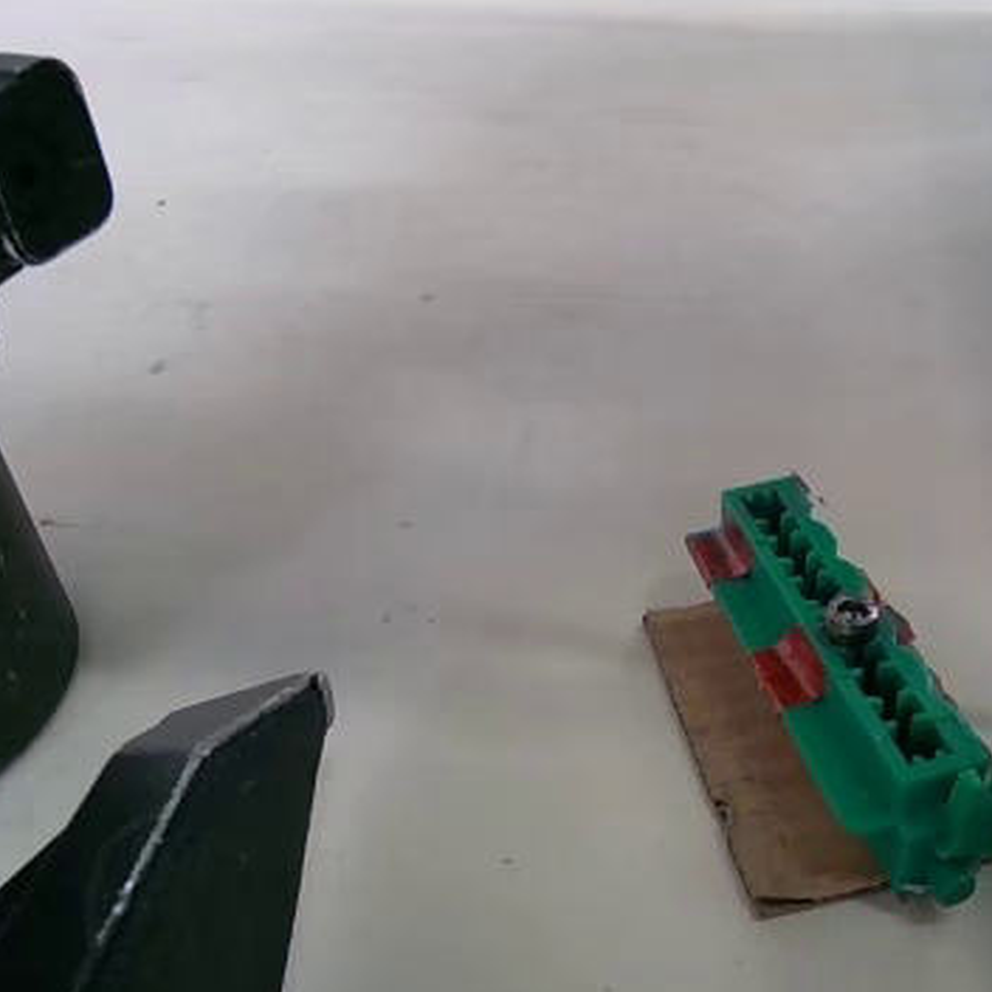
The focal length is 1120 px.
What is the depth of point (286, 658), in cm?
11.8
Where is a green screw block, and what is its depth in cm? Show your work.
Position in the image: (906, 773)
Edges: (792, 732), (912, 647)
Apparent size = √((912 - 792)² + (732 - 647)²) = 147 px
Actual size ≈ 1.3 cm
Distance from the camera = focal length · actual size / apparent size = 1120 · 1.3 / 147 = 9.9 cm
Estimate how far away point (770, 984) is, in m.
0.09
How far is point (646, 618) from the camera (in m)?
0.12
